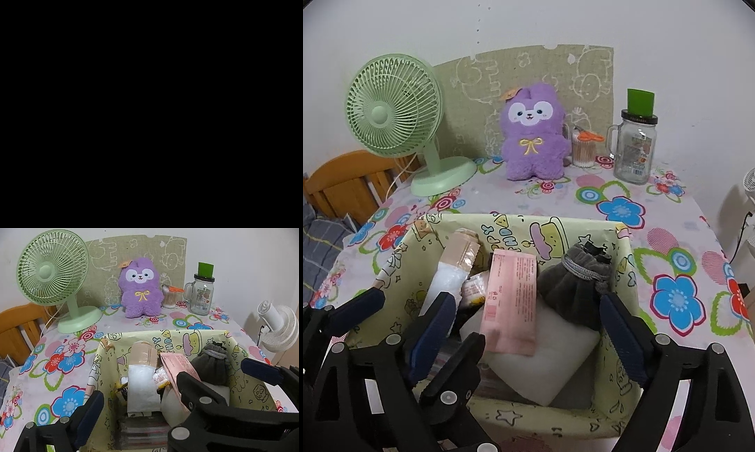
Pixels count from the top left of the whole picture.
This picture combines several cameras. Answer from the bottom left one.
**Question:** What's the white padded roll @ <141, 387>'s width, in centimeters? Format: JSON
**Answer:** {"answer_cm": 3.2}

